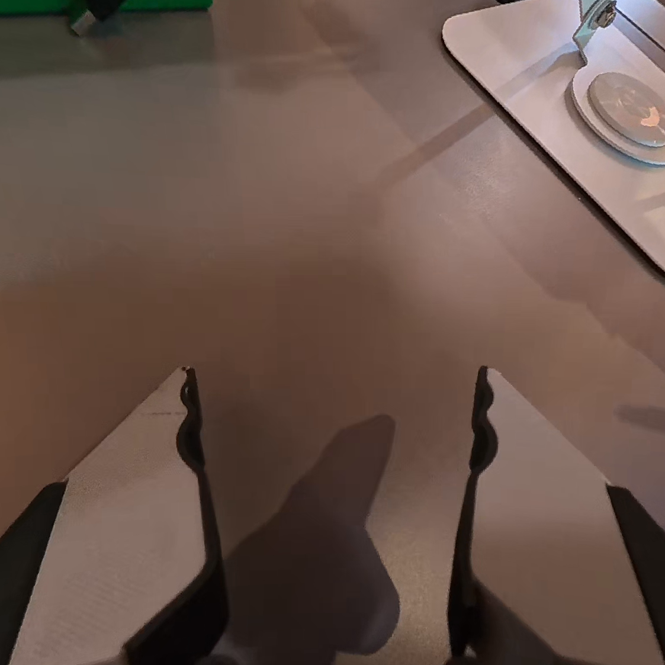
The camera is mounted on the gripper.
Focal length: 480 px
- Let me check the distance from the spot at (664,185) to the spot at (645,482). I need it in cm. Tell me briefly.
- Approximately 19.9 centimeters.
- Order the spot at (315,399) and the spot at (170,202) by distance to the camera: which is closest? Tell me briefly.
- The spot at (315,399) is nearer the lens.
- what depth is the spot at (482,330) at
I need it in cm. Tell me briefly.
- Close to 21.4 centimeters.
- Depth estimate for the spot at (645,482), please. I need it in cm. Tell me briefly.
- It's roughly 19.2 centimeters from the lens.
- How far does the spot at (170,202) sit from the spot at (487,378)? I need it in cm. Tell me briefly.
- ~14.9 centimeters
